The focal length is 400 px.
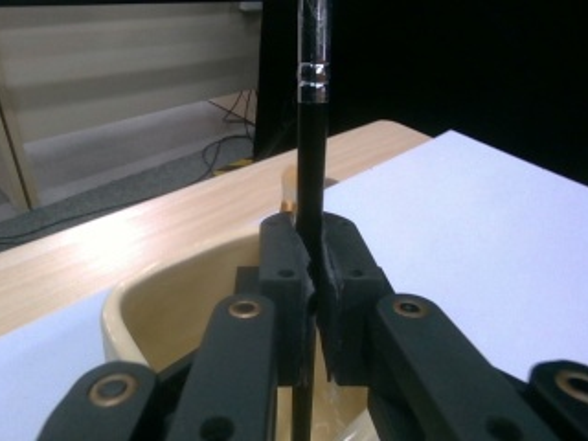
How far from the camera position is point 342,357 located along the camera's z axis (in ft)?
0.264

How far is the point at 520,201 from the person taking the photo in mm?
438

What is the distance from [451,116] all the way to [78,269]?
3.352 feet

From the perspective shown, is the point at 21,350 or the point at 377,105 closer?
the point at 21,350

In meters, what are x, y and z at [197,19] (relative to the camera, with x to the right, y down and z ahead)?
(-0.345, -0.718, 1.397)

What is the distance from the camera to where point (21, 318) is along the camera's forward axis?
9.80 inches

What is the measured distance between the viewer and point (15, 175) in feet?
3.858

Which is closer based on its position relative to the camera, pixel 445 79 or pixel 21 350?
pixel 21 350

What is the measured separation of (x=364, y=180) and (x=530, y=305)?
188 mm

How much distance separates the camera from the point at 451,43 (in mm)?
1009

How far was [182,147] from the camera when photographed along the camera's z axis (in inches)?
69.32

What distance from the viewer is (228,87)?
168.5 centimetres

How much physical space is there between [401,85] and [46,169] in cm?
119.9

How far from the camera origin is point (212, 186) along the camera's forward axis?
0.410m

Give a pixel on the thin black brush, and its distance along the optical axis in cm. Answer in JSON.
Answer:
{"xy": [311, 173], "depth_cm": 9.1}

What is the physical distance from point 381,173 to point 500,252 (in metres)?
0.144

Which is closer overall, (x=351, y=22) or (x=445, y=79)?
(x=445, y=79)

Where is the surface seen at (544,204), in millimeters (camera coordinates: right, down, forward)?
(266, -17, 440)
